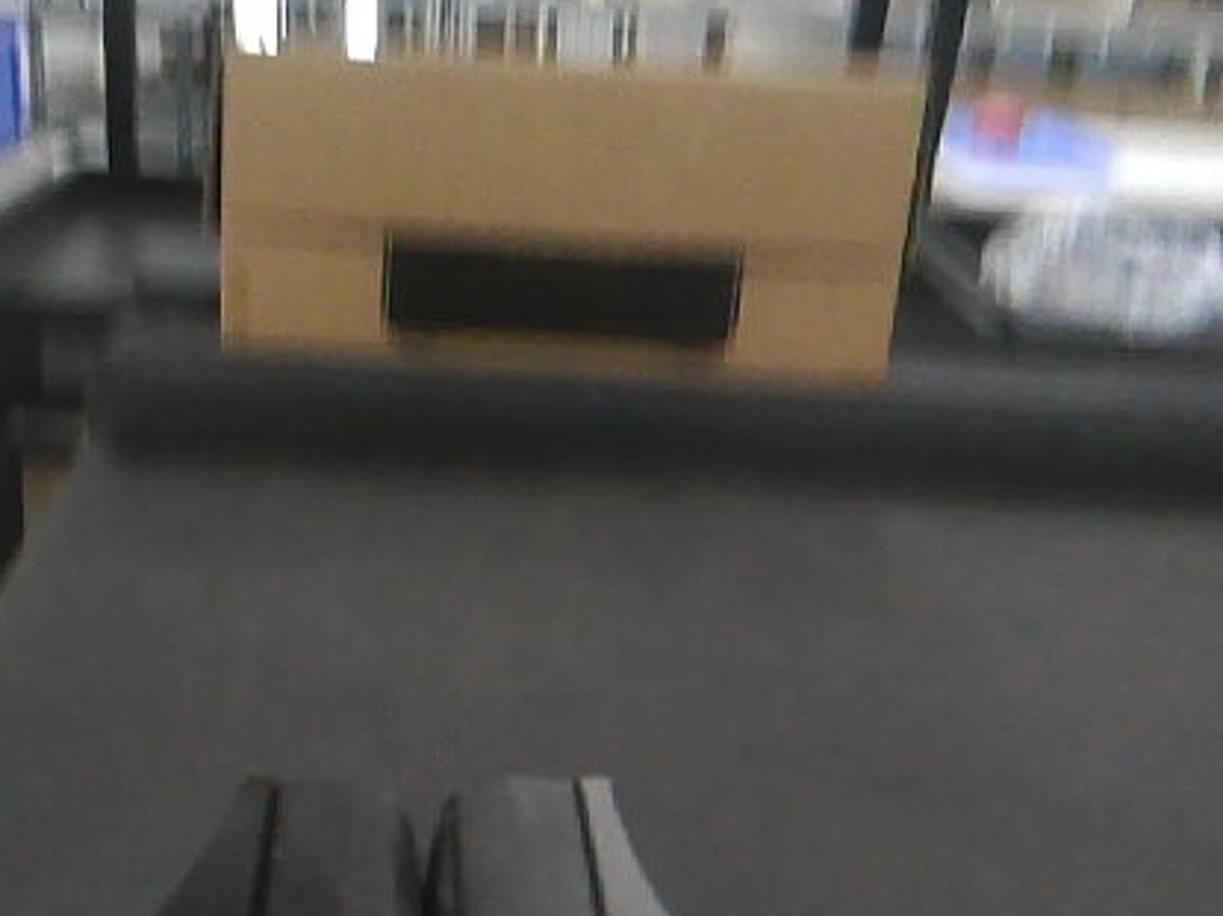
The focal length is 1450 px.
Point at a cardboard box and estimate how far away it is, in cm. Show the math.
Position in the image: (773, 175)
Edges: (225, 196), (905, 229)
Apparent size = sqrt((905 - 225)^2 + (229 - 196)^2) = 681 px
Real size ≈ 44.5 cm
Distance = focal length * real size / apparent size = 1450 * 44.5 / 681 = 94.8 cm
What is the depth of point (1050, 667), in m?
0.796
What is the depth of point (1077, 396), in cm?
97.7
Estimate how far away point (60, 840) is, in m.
0.626
